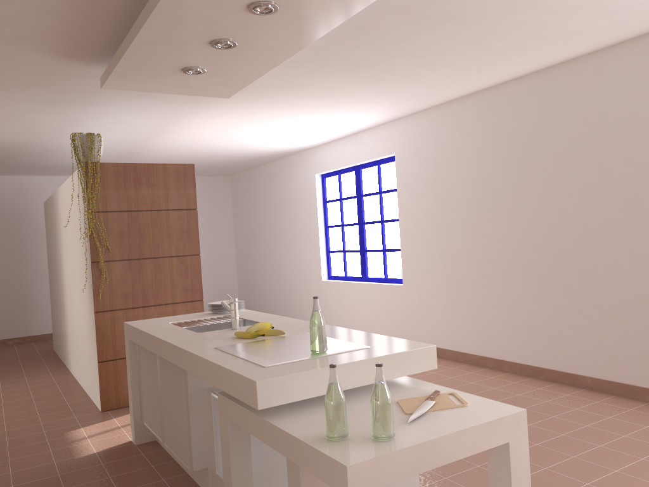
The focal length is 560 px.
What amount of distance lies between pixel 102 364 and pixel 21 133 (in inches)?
103

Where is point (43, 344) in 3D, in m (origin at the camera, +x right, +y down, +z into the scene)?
(-4.10, 1.46, 8.19)

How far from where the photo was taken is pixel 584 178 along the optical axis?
4.20 meters

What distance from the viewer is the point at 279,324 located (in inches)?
126

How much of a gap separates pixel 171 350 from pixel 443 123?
3.67 m

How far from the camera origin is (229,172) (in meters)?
9.61

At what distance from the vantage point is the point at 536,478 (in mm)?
2827

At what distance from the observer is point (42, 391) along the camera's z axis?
17.4 ft

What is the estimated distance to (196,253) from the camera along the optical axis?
493 centimetres

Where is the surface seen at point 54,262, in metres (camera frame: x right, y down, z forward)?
(-3.29, 0.23, 6.85)

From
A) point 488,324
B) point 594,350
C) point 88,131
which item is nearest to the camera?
point 594,350

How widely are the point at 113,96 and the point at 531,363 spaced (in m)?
4.04

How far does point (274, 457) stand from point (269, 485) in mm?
145

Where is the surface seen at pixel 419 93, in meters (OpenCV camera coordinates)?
(0.84, -1.33, 4.97)

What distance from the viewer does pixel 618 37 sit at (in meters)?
3.78

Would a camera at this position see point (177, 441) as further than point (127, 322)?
No

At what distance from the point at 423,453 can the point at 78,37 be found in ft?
9.46

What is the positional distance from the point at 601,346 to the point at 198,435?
9.87 feet

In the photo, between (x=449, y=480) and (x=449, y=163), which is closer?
(x=449, y=480)

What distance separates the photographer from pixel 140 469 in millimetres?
3269

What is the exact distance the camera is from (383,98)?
507 centimetres

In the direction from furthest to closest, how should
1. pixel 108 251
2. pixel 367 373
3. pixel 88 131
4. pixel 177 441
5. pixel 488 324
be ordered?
pixel 88 131 → pixel 488 324 → pixel 108 251 → pixel 177 441 → pixel 367 373
